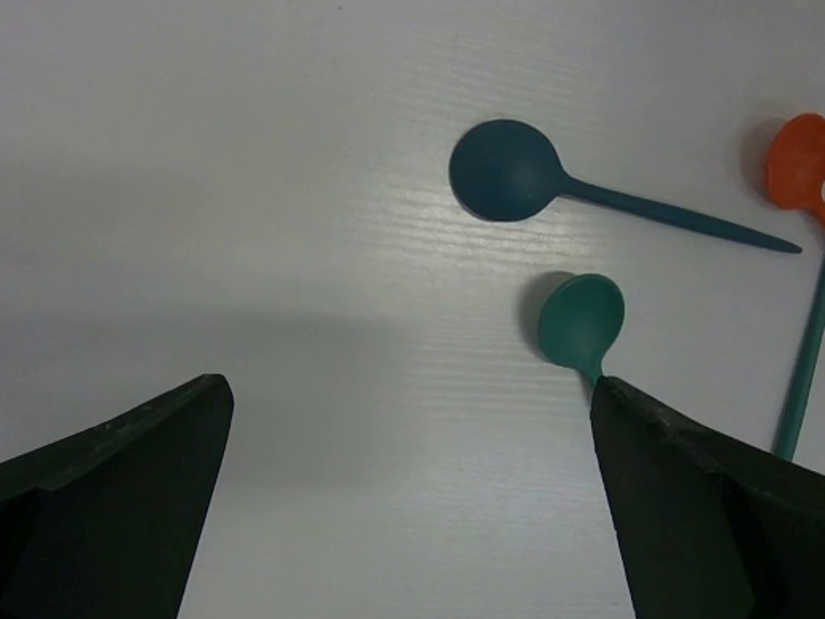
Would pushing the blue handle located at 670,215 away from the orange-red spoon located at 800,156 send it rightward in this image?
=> no
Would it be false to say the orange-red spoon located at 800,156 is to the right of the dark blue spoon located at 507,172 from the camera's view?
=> no
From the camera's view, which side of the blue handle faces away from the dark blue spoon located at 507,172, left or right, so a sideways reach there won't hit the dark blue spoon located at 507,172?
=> right
